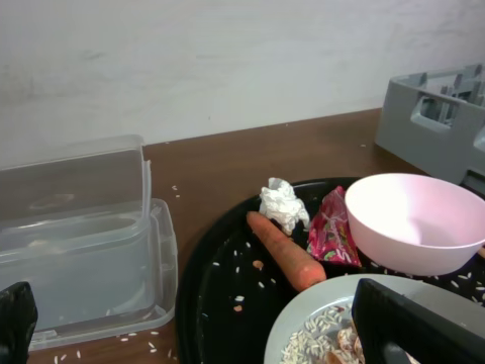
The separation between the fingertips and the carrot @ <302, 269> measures 21.2 cm.
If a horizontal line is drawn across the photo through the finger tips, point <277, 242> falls above it.
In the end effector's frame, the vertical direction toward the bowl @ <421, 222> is down.
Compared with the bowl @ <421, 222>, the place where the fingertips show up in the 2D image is lower.
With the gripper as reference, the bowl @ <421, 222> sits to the right.
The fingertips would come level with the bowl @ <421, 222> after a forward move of 21.8 cm.
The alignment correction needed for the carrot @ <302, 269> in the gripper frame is 9.1 cm right and 11.9 cm down.
